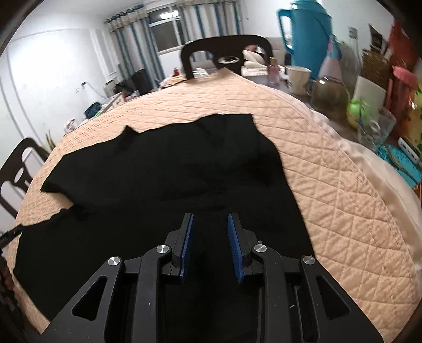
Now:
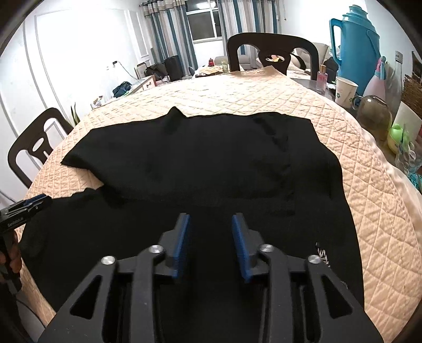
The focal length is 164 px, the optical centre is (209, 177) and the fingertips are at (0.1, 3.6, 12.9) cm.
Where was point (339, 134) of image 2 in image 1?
[286, 121]
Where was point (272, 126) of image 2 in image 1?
[213, 127]
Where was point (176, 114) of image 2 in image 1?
[129, 132]
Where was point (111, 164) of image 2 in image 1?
[78, 185]
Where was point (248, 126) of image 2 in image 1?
[192, 131]
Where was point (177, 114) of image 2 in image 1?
[130, 132]
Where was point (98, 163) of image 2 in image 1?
[69, 186]
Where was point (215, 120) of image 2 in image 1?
[163, 132]
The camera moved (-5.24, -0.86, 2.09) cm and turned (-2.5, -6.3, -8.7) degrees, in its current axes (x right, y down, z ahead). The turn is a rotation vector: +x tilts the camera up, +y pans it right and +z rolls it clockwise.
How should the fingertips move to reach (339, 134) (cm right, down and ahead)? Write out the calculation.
Match in image 1: (286, 121)
Lens distortion: too large to triangulate
Depth ≈ 21.1 cm
Right of the camera ≈ 22.9 cm
Down from the camera ≈ -7.6 cm
Offset = (right, down, depth) − fingertips = (22.9, -7.6, 21.1) − (0.1, 3.6, 12.9) = (22.8, -11.2, 8.2) cm
If I closed now, would that point be between the fingertips? no
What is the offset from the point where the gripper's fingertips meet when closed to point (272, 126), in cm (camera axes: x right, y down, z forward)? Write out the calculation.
Match in image 1: (213, 127)
Lens distortion: too large to triangulate
Depth ≈ 23.1 cm
Right of the camera ≈ 9.6 cm
Down from the camera ≈ -7.9 cm
Offset = (right, down, depth) − fingertips = (9.6, -7.9, 23.1) − (0.1, 3.6, 12.9) = (9.5, -11.5, 10.2) cm
If I closed now, would that point be between the fingertips? no
